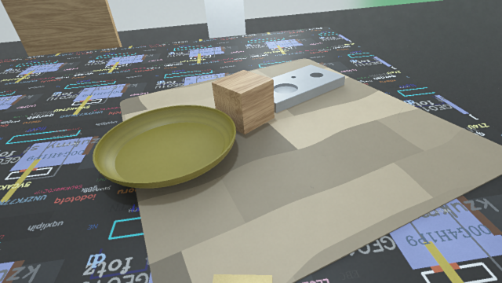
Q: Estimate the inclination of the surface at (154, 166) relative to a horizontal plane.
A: Approximately 0 deg.
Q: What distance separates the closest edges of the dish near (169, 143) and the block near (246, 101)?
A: Approximately 0.4 cm.
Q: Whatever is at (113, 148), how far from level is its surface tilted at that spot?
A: Approximately 38 deg.
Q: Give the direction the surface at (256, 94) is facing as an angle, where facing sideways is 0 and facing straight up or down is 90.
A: Approximately 0 deg.
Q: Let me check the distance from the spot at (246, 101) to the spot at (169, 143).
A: Approximately 8.9 cm.
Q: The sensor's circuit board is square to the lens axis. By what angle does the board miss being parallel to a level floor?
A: Approximately 56 deg.
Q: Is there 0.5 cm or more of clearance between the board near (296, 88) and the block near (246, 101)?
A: Yes.
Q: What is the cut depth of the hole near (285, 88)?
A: Approximately 0.4 cm.
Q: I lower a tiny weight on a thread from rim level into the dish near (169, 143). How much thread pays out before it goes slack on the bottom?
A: Approximately 1.5 cm.
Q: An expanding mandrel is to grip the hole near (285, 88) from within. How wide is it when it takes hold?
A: Approximately 3.2 cm.
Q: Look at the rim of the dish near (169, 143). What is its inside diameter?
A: Approximately 12.9 cm.
